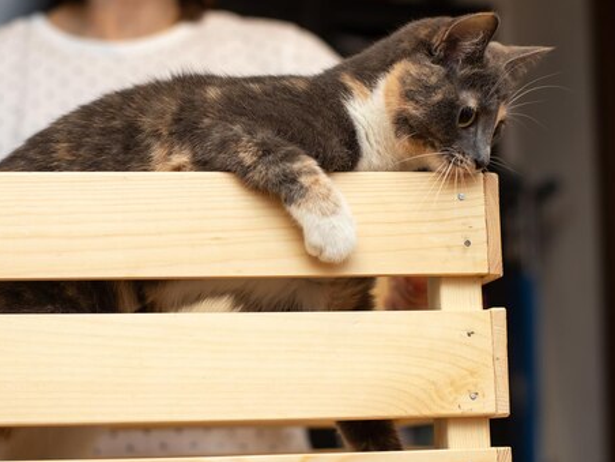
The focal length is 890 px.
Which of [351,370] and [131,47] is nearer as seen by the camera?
[351,370]

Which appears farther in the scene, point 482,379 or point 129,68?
point 129,68

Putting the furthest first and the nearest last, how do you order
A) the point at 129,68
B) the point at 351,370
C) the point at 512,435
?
the point at 512,435 → the point at 129,68 → the point at 351,370

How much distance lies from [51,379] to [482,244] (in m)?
0.42

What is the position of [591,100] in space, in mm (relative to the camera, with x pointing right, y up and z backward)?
(895, 412, -2847)

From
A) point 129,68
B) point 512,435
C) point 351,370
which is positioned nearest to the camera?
point 351,370

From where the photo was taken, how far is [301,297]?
105cm

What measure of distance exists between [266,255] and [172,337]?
115mm

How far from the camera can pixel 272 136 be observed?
950 millimetres

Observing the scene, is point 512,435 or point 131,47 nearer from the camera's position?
point 131,47

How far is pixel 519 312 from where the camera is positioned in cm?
272

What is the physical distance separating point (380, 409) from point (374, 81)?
0.42m

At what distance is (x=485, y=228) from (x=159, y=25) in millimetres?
1094

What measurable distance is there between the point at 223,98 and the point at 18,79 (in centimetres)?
77

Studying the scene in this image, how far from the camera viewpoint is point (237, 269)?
83 cm

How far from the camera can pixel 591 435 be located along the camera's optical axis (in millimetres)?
2843

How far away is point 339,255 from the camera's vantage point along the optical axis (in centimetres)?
83

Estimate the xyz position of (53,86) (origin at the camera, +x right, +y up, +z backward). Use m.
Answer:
(-0.46, 0.26, -1.62)

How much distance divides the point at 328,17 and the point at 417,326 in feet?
5.37

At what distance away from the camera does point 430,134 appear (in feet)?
3.39

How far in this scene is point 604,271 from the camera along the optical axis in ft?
8.98

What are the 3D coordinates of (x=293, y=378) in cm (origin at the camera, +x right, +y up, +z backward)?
(-1, -14, -82)

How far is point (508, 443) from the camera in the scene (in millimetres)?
2418
